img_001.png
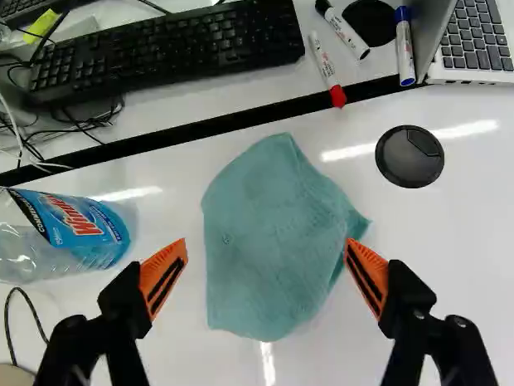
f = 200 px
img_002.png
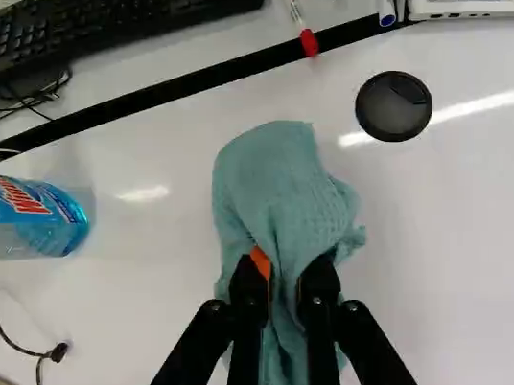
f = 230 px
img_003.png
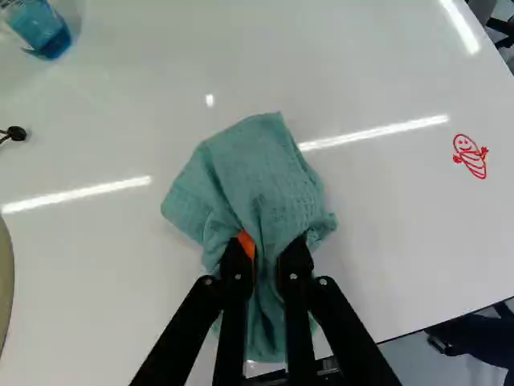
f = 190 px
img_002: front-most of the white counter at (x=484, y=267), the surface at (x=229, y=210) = The surface at (x=229, y=210)
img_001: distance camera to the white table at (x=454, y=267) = 23.9 centimetres
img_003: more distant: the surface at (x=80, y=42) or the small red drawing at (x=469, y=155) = The surface at (x=80, y=42)
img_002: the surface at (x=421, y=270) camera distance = 23.6 centimetres
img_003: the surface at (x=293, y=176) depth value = 14.5 centimetres
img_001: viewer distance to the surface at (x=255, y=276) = 22.7 centimetres
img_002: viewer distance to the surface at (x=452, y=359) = 21.4 centimetres
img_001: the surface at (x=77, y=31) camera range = 35.5 centimetres
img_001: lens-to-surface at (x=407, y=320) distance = 9.4 centimetres
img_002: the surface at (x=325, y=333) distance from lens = 9.9 centimetres
